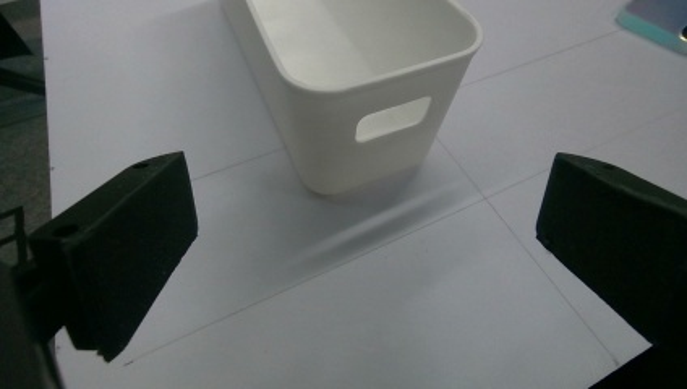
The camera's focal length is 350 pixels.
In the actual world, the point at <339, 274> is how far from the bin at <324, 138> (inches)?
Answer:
3 inches
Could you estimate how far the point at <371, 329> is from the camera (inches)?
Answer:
7 inches
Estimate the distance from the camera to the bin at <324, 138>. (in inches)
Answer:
7 inches
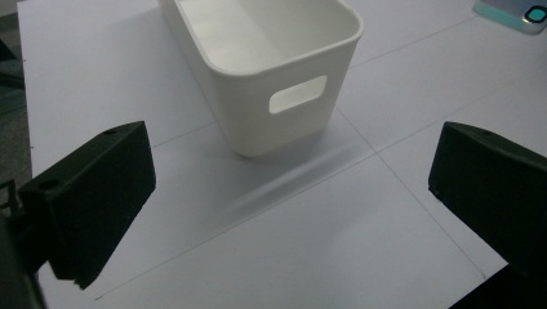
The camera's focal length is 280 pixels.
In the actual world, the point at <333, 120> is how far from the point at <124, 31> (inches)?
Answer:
10 inches
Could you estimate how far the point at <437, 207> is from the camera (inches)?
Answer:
8 inches
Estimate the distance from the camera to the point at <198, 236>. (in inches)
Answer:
8 inches
